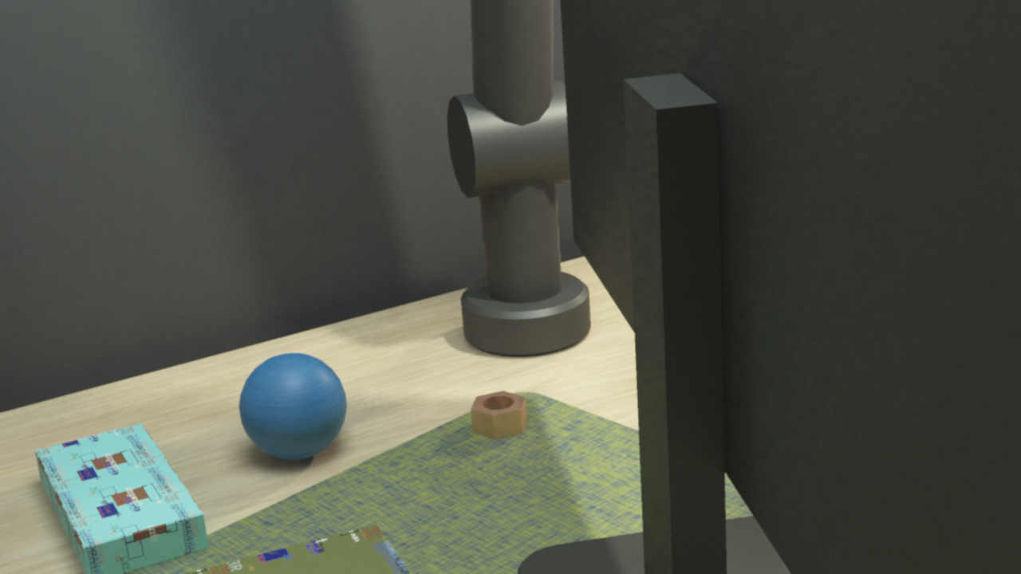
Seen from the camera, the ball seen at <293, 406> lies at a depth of 919 millimetres.
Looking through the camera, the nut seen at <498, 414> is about 958 millimetres away.
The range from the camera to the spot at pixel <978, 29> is 376 millimetres.
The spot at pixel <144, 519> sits 849 millimetres from the camera.
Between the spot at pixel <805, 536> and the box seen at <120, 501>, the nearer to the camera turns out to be the spot at pixel <805, 536>.
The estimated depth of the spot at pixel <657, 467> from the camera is 680 millimetres.
